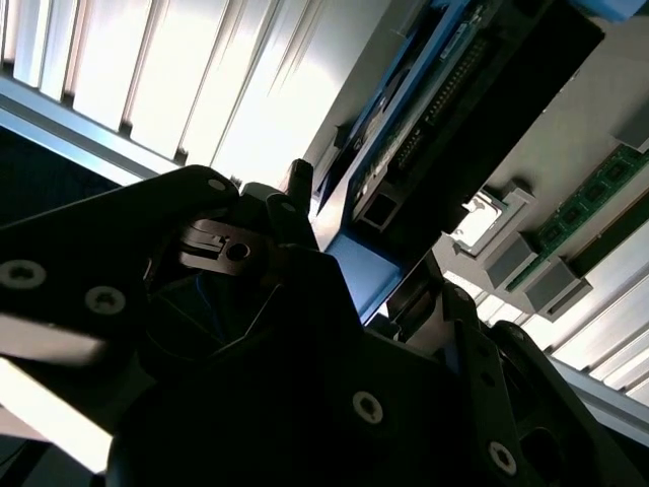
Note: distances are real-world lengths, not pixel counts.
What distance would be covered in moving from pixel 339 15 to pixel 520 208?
0.157 metres

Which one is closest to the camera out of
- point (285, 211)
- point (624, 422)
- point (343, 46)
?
point (285, 211)

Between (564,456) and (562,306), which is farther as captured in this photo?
(562,306)

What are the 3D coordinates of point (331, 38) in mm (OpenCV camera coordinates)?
(4, -115, 226)

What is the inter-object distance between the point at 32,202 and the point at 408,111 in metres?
1.495

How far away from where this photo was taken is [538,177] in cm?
24.7

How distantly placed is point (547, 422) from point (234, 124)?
9.03 inches

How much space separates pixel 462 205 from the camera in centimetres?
10.2

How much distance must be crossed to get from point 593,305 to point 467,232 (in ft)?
0.423

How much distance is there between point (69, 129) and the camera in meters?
0.268

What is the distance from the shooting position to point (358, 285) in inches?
4.44

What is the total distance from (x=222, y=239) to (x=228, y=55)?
175 millimetres

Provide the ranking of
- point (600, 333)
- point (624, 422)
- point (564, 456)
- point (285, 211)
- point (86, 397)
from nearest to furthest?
point (86, 397) → point (564, 456) → point (285, 211) → point (600, 333) → point (624, 422)

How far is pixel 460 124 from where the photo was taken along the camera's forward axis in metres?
0.093

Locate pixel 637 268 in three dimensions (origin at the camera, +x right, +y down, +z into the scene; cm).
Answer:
(22.1, 1.9, 28.0)

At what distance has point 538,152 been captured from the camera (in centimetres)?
23.9

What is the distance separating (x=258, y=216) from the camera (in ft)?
0.365

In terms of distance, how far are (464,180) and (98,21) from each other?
0.795 ft

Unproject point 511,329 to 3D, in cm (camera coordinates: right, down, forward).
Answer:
(5.4, 2.5, 11.5)

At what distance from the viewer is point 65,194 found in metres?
1.240

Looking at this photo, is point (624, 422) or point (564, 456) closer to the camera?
point (564, 456)

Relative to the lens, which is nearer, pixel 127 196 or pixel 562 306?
pixel 127 196

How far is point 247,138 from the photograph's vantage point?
26.0 centimetres
